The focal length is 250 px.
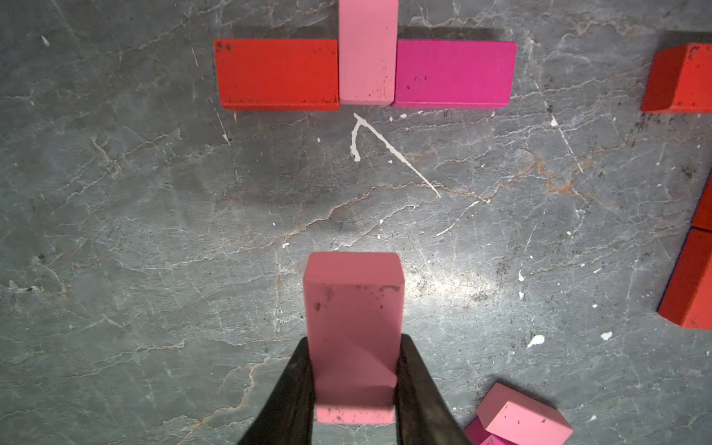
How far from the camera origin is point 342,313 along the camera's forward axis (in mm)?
70

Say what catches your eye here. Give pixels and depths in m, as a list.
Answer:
- pale pink block [368, 58]: 0.124 m
- light pink block [353, 303]: 0.068 m
- red block [277, 72]: 0.124 m
- magenta block [454, 74]: 0.126 m

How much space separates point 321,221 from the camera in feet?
0.508

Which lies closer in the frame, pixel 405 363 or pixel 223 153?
pixel 405 363

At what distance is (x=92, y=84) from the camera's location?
0.135m

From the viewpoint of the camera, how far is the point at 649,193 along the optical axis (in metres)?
0.156

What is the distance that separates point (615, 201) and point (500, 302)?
0.092 metres

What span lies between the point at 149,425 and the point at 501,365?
0.880 ft

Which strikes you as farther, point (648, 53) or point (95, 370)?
point (95, 370)

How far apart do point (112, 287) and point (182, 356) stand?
0.063m

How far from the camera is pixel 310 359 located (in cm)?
7.6

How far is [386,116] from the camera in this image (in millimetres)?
143

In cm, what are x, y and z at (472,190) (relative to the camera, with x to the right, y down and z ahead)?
(7.2, -1.3, 15.3)

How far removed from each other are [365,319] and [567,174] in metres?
0.160

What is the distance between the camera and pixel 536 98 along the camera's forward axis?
142 millimetres

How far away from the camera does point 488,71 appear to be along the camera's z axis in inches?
4.95

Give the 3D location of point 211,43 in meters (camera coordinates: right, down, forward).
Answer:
(-0.077, -0.085, 0.132)

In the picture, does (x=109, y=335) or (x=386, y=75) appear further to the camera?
(x=109, y=335)
